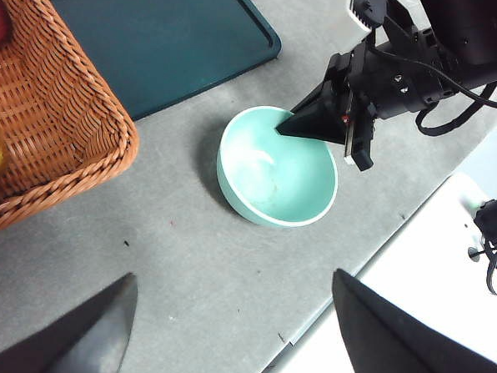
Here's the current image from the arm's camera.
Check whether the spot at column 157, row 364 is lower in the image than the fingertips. yes
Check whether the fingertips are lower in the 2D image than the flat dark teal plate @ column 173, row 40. yes
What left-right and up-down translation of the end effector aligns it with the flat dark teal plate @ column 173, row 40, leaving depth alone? 7.1 cm to the left / 8.0 cm up
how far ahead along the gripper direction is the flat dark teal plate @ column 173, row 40 34.6 cm
